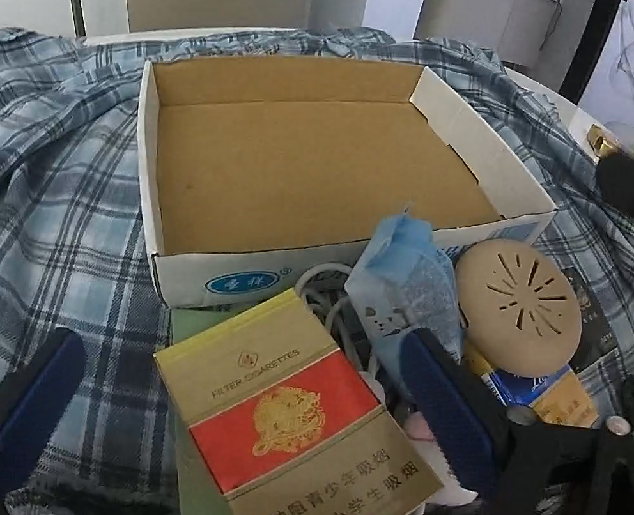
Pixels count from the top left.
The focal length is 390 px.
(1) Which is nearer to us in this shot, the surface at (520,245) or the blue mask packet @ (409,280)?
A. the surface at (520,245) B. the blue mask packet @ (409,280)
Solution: B
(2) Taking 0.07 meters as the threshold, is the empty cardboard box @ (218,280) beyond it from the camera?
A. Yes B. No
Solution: A
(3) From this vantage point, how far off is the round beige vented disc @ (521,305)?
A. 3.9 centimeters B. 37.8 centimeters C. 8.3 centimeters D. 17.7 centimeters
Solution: D
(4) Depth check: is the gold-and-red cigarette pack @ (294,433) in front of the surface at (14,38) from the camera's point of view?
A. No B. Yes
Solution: B
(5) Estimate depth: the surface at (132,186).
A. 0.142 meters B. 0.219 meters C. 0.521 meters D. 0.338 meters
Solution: B
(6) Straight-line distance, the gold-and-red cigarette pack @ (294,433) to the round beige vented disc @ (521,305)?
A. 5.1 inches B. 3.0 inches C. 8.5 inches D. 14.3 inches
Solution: A
